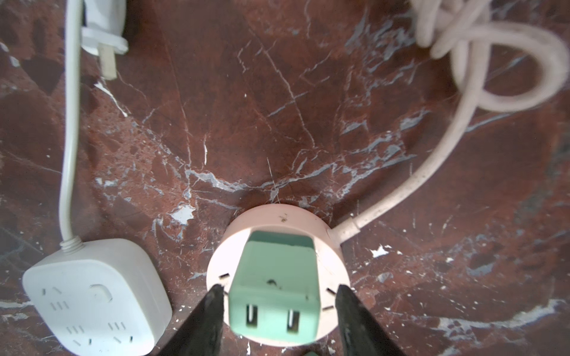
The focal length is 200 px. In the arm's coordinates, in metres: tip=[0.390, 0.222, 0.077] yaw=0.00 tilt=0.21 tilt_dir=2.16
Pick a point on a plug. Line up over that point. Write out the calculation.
Plug: at (274, 298)
Where the gripper would land: (275, 294)
Offset right in the picture ~ 0.001 m
Offset up in the picture ~ 0.006 m
Picture right, in the arm's axes = (cos(yaw), sin(yaw)) = (cos(0.00), sin(0.00)) = (1.000, 0.000)
Picture up, in the arm's axes = (-sin(yaw), cos(yaw)) = (0.000, 1.000)
Move = offset right * picture right + offset up * picture up = 0.001 * (1.000, 0.000) + 0.006 * (0.000, 1.000) = (0.001, 0.006) m
Goal = tip + move = (0.390, 0.222) + (0.001, 0.006) = (0.391, 0.228) m
Distance to move = sqrt(0.001**2 + 0.006**2) = 0.006 m
Lined up to begin with (within 0.02 m)? 0.006 < 0.02, so yes
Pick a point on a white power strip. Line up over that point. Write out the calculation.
White power strip: at (96, 292)
Where the gripper would land: (275, 294)
Offset right in the picture ~ -0.142 m
Offset up in the picture ~ -0.046 m
Picture right, in the arm's axes = (cos(yaw), sin(yaw)) = (cos(0.00), sin(0.00)) = (1.000, 0.000)
Picture up, in the arm's axes = (-sin(yaw), cos(yaw)) = (0.000, 1.000)
Move = offset right * picture right + offset up * picture up = -0.142 * (1.000, 0.000) + (-0.046) * (0.000, 1.000) = (-0.142, -0.046) m
Goal = tip + move = (0.390, 0.222) + (-0.142, -0.046) = (0.248, 0.176) m
Distance to move = sqrt((-0.142)**2 + (-0.046)**2) = 0.149 m
Lined up to begin with (within 0.02 m)? 0.149 >= 0.02, so no
